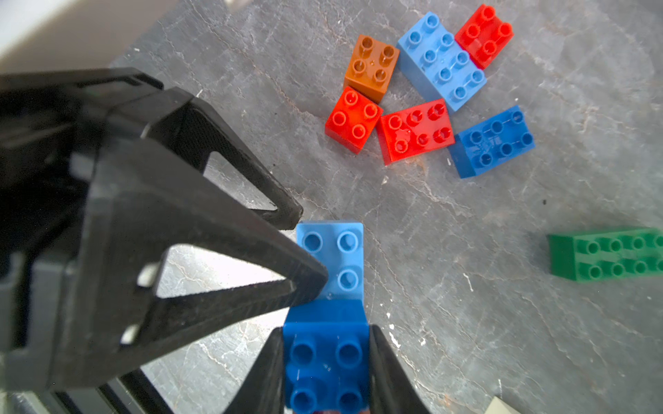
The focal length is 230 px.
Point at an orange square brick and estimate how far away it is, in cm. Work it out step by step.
Location: (369, 72)
Opposite edges: (350, 61), (391, 76)
Size in pixels = sqrt((391 - 350)^2 + (76 - 61)^2) = 44 px
Physical size ≈ 3.0 cm
Depth = focal length * physical size / size in pixels = 230 * 3.0 / 44 = 15.7 cm
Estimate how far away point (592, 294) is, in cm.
18.7
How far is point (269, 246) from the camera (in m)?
0.075
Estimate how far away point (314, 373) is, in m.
0.084
